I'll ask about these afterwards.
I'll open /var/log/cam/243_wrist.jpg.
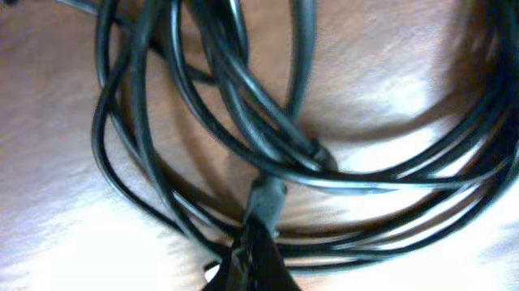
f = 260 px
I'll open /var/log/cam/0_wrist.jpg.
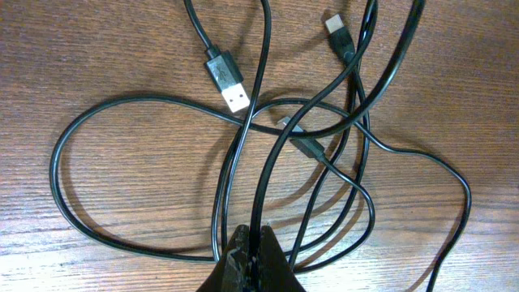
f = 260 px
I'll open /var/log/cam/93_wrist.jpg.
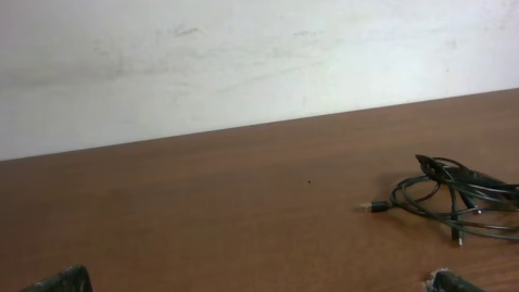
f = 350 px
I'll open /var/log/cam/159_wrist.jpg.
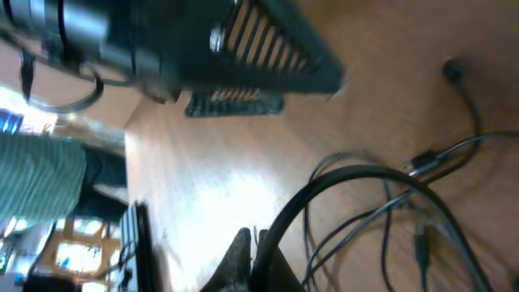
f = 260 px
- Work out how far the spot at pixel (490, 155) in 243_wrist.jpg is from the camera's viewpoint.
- 9.4 cm
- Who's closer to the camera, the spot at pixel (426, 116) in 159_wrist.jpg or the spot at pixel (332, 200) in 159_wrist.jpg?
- The spot at pixel (426, 116) in 159_wrist.jpg
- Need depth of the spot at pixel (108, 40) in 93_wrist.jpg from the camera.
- 54.9 cm
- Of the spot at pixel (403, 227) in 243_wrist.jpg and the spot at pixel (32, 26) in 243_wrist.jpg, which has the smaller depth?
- The spot at pixel (32, 26) in 243_wrist.jpg
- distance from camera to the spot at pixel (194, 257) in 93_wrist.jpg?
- 34.8 cm
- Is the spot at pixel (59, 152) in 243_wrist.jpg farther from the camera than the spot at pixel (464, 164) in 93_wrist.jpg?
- No
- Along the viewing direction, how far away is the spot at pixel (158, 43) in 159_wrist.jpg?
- 9.6 cm
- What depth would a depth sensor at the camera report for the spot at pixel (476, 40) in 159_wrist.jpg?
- 20.4 cm
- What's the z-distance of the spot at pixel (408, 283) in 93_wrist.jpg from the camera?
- 29.2 cm
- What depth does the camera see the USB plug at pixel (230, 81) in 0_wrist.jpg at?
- 13.8 cm
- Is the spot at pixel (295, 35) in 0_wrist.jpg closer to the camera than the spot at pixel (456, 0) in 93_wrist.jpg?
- Yes
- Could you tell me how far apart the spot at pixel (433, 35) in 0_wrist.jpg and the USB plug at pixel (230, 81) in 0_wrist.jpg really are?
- 12.9 cm
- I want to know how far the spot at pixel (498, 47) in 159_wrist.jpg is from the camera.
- 19.3 cm
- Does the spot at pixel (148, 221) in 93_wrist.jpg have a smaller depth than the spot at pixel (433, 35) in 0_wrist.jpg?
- No
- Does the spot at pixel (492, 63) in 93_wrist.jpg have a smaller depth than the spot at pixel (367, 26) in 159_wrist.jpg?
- No
